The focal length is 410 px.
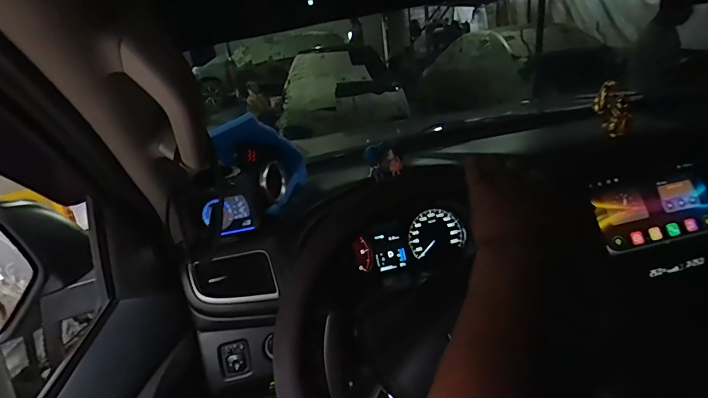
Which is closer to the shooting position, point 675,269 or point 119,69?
point 119,69

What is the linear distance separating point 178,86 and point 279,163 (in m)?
0.434

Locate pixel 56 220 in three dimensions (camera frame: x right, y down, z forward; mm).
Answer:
(-428, 31, 597)

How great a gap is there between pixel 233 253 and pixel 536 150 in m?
0.624

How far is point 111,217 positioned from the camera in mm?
530

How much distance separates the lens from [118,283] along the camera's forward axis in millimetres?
561

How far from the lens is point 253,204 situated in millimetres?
637

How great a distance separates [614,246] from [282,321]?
19.07 inches

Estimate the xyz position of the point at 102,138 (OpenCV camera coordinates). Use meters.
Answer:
(-0.212, -0.051, 0.350)

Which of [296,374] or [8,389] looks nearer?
[296,374]

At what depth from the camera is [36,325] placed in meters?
0.564

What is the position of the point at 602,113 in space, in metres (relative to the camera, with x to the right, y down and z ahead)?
(0.379, -0.130, 0.634)

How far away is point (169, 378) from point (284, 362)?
243mm

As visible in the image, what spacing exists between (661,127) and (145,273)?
0.891m

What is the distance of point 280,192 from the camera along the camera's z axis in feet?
2.267

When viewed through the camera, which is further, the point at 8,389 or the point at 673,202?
the point at 8,389

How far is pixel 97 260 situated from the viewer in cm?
54.9

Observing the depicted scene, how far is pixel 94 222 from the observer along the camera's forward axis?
531 millimetres

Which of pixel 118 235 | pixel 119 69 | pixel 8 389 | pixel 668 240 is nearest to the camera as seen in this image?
pixel 119 69

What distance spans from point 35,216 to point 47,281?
9.1 cm

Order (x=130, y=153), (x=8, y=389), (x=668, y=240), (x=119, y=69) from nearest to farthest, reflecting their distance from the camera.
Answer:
(x=119, y=69)
(x=130, y=153)
(x=668, y=240)
(x=8, y=389)

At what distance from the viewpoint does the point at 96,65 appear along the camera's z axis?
0.248 metres

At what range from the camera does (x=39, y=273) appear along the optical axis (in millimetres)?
552
